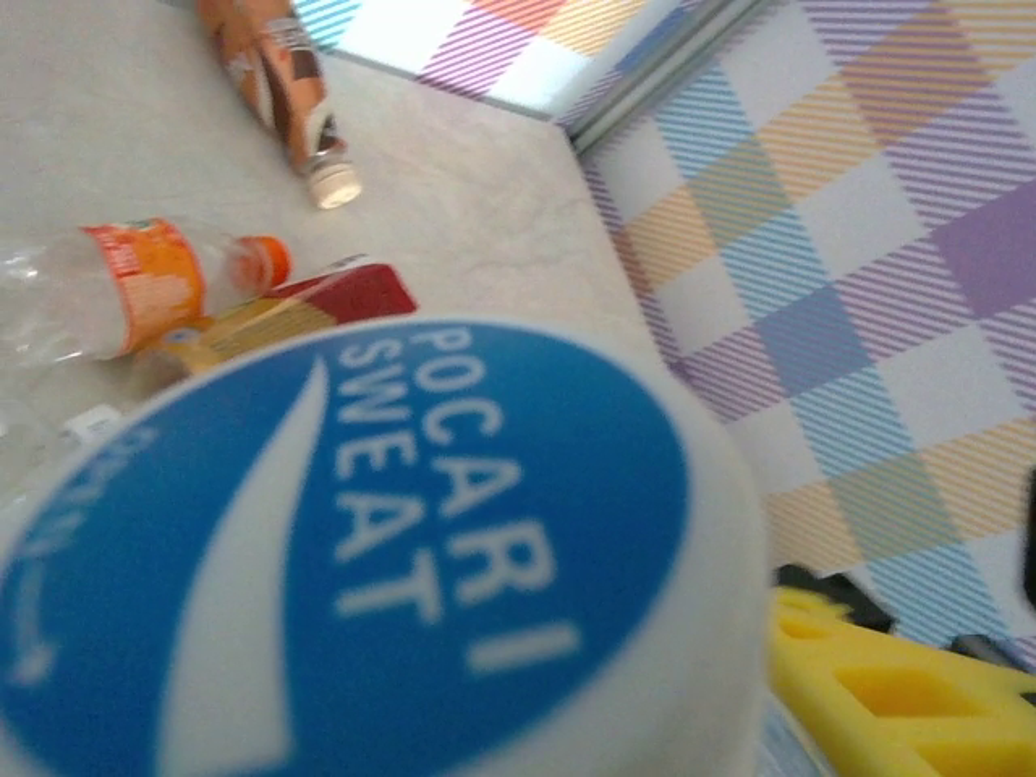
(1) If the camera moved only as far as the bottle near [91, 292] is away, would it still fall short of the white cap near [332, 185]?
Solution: yes
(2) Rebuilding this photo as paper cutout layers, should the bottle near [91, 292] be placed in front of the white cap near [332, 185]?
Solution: yes
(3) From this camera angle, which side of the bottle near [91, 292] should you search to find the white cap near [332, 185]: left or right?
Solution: right
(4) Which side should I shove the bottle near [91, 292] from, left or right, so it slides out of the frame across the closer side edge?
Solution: right
